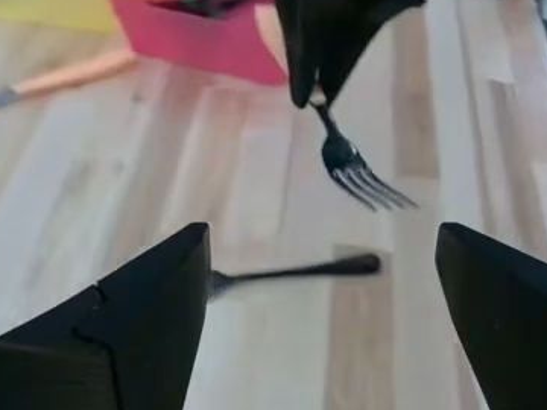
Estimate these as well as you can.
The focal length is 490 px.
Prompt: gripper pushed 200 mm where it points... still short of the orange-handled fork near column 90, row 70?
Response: Yes

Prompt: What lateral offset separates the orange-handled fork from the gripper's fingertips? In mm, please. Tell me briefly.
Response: Around 188 mm to the left.

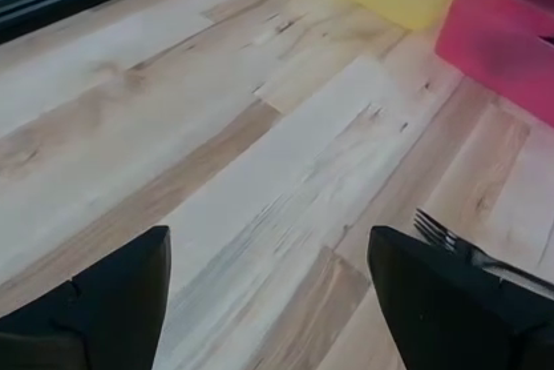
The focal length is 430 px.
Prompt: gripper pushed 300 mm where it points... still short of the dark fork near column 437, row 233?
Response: No

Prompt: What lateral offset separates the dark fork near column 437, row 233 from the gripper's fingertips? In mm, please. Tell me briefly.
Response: Around 140 mm to the right.

